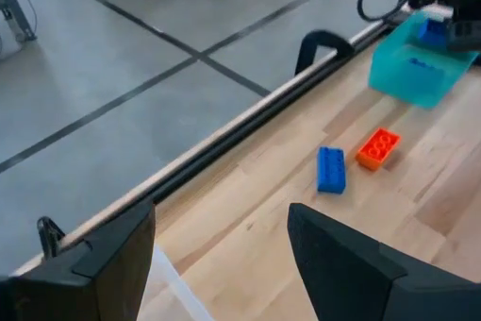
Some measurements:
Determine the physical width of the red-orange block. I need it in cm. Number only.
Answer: 3.4
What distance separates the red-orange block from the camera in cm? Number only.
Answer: 41.3
